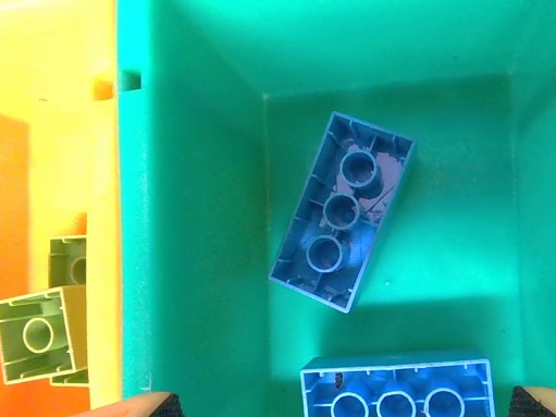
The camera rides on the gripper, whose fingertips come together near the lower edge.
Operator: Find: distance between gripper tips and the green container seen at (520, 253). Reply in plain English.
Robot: 9.5cm from the fingertips.
